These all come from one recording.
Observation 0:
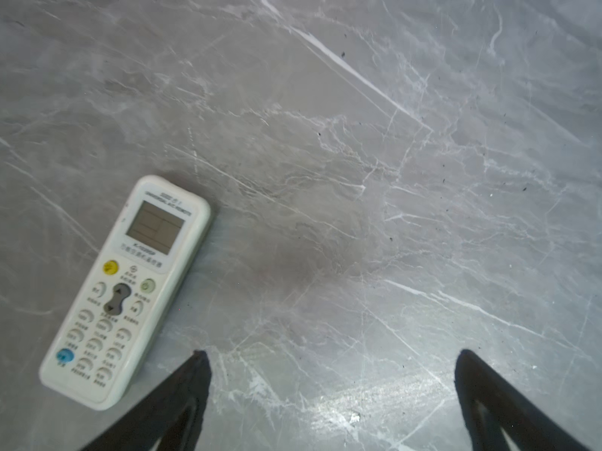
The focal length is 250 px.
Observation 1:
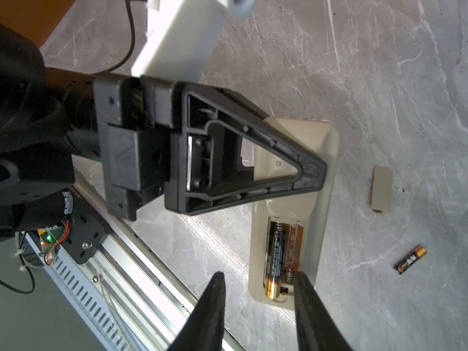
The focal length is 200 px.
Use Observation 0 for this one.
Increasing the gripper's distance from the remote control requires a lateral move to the right.
